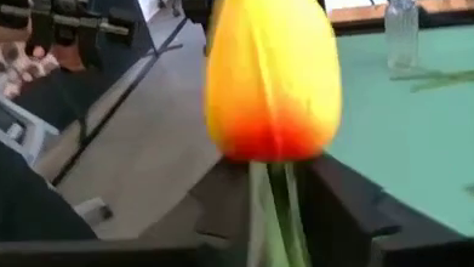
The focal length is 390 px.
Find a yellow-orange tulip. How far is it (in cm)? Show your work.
Position in the image: (274, 103)
Edge pixels: (207, 58), (337, 58)
Size in pixels = 337 − 207 = 130 px
Real size ≈ 3.1 cm
Distance from the camera = focal length × real size / size in pixels = 390 × 3.1 / 130 = 9.3 cm
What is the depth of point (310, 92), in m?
0.088
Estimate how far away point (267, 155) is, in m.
0.089
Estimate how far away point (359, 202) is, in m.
0.071
